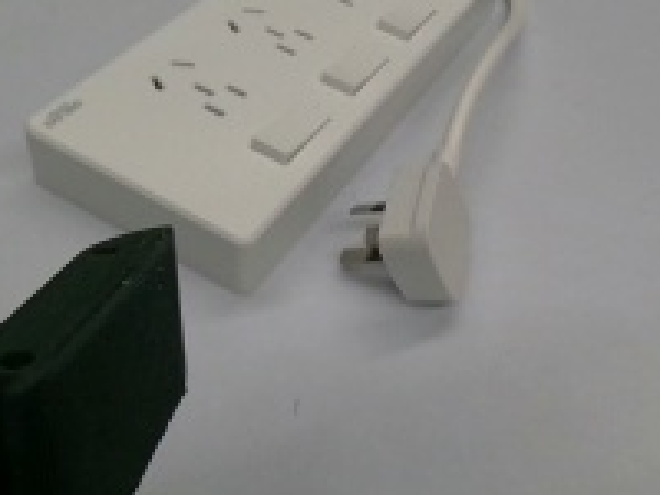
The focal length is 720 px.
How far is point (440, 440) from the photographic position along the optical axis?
0.198 m

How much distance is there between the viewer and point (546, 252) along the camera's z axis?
24.6 centimetres

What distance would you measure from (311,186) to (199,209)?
0.123ft

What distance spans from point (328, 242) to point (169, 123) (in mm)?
64

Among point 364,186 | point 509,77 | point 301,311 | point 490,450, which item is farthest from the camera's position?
point 509,77

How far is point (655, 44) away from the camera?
345 mm

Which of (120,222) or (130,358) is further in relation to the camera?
(120,222)

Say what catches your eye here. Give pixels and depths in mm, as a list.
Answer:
- strip [262, 84]: 257 mm

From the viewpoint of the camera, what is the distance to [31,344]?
7.7 cm

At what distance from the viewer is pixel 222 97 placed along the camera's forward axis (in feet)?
0.822

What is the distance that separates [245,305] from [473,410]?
0.249ft

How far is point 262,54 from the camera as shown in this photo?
268mm

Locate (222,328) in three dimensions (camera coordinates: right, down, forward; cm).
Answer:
(-3.2, 2.4, 21.8)

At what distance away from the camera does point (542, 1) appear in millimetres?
358

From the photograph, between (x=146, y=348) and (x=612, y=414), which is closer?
(x=146, y=348)

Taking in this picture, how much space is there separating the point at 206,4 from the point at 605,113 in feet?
0.565

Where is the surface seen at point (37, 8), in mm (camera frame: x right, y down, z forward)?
(-122, -100, 314)

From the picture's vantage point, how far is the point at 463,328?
22.2cm
